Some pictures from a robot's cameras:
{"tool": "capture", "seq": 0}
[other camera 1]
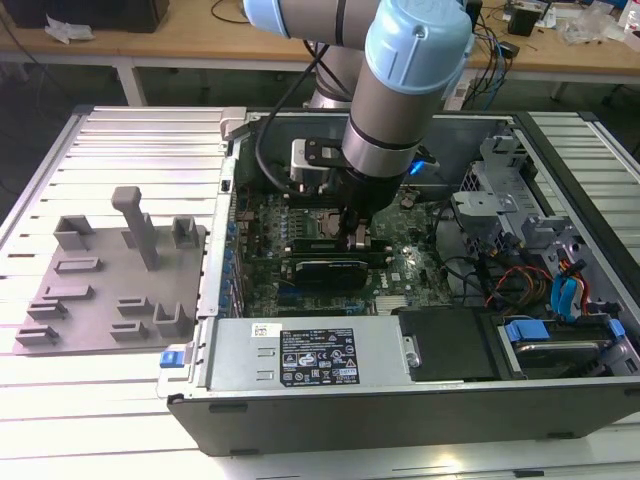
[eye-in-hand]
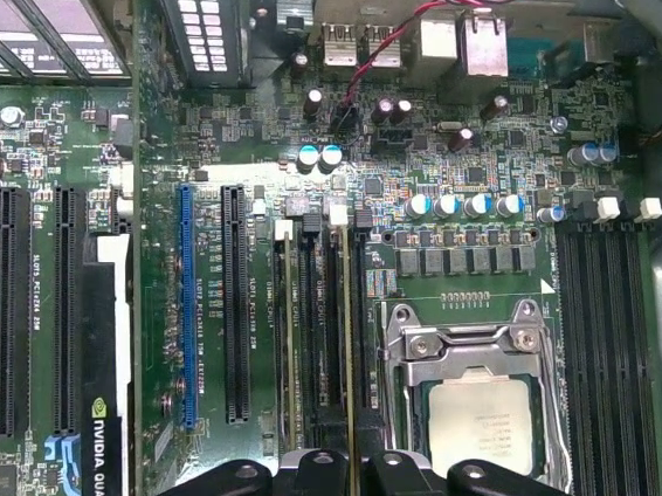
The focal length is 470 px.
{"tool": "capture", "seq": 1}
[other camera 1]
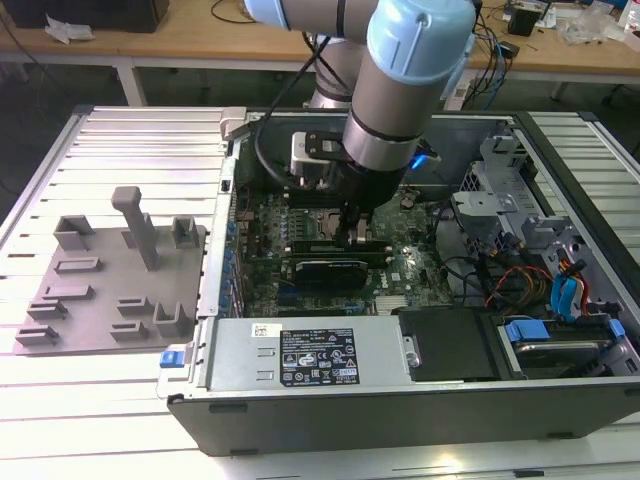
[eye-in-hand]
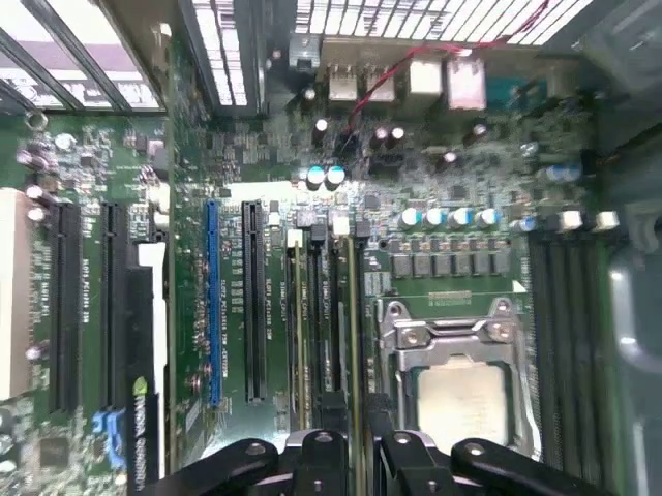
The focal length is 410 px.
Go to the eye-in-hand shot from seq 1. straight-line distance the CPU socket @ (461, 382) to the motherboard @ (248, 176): 6 inches
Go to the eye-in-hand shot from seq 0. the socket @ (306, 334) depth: 7 inches
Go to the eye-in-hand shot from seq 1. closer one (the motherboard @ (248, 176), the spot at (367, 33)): the spot at (367, 33)
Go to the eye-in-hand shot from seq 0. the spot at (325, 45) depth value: 7 inches
